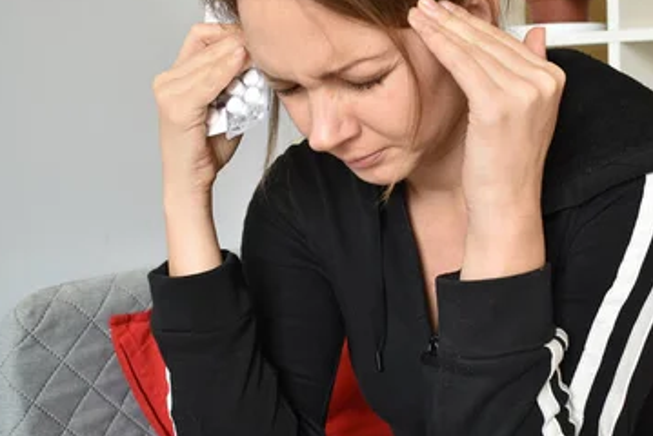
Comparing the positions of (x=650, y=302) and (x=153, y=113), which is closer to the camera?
(x=650, y=302)

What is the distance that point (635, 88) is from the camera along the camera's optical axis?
3.54ft

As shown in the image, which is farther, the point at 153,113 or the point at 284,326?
the point at 153,113

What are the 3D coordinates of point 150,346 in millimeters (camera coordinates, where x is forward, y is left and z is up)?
(1481, 236, -172)

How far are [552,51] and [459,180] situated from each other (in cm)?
18

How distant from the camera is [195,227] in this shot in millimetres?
1188

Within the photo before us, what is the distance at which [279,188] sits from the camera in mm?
1279

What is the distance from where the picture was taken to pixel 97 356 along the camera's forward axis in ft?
4.84

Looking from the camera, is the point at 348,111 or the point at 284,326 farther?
the point at 284,326

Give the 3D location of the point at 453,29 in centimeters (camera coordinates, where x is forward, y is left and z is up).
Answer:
(95, -11, 17)

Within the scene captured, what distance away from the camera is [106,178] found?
5.71 feet

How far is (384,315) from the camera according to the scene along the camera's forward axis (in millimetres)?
1207

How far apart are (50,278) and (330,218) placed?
62 centimetres

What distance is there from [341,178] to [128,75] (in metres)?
0.63

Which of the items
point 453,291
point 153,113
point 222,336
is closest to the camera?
point 453,291

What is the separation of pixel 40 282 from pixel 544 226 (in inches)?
34.8

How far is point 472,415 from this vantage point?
961 mm

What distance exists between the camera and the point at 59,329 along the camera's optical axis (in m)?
1.44

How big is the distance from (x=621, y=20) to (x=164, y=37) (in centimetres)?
80

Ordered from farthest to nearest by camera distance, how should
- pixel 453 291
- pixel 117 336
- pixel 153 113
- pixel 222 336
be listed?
pixel 153 113
pixel 117 336
pixel 222 336
pixel 453 291

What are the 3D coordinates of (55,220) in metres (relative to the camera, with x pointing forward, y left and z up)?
(1.67, 0.41, 0.00)

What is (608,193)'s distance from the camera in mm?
999

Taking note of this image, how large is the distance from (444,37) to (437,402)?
1.08 feet
